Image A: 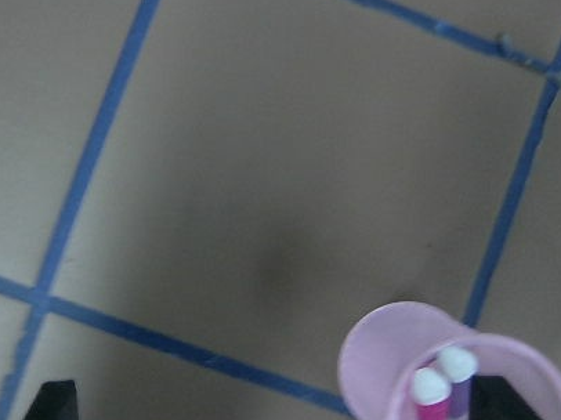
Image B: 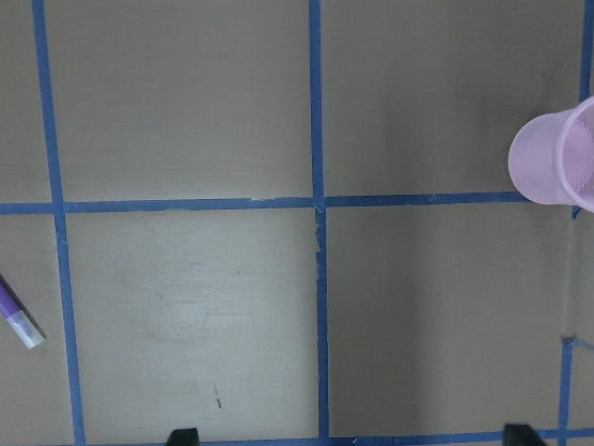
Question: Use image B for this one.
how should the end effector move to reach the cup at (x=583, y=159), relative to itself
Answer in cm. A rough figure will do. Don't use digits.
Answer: twenty-three centimetres right, eleven centimetres up and thirty-one centimetres forward

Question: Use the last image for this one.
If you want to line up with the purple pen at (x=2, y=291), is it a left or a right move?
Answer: left

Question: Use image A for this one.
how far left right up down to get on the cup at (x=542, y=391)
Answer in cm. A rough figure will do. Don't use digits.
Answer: thirteen centimetres right and six centimetres down

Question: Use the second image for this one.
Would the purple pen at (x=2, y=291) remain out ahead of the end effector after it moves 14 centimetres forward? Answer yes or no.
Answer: yes

